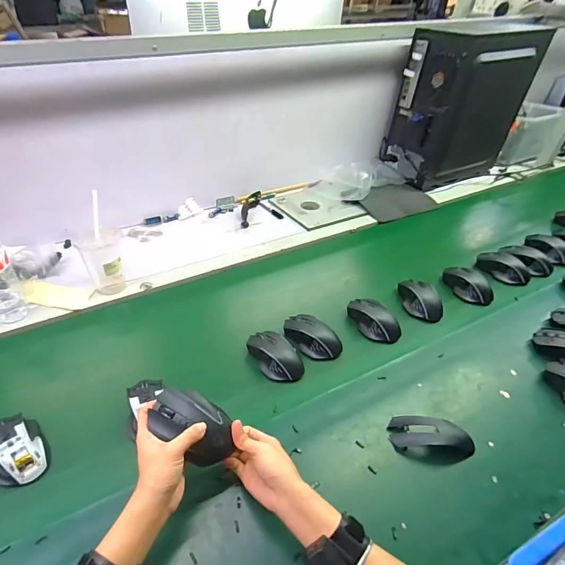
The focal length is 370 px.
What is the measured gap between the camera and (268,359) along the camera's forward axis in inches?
25.02

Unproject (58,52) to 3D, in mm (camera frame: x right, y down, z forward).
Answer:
(-441, -442, 752)

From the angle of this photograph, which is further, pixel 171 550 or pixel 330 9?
pixel 330 9

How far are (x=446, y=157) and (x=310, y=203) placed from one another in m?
0.410

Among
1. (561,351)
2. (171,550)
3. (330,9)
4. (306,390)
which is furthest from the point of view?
(330,9)

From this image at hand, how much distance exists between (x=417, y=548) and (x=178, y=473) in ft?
1.005

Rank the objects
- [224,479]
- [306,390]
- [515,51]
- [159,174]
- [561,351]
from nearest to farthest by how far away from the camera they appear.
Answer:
[224,479]
[306,390]
[561,351]
[159,174]
[515,51]

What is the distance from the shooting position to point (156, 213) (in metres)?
1.019

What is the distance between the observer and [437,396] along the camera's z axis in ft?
2.067

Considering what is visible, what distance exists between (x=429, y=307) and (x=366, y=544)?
499 mm

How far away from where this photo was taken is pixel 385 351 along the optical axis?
0.716 m

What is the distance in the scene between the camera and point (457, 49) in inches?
42.51

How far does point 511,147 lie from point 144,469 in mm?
1633

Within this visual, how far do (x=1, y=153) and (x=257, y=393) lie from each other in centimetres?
71.5

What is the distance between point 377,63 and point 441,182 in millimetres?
382

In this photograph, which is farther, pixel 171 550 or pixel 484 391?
pixel 484 391

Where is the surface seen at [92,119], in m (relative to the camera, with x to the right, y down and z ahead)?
(-0.426, -0.353, 0.842)

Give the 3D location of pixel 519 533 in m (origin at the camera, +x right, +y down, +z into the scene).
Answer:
(0.296, 0.320, 0.470)

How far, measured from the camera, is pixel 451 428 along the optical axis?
1.853 ft

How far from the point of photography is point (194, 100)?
0.932m

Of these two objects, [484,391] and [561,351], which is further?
[561,351]

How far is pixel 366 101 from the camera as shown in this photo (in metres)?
1.205

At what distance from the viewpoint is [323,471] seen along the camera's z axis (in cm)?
50.4
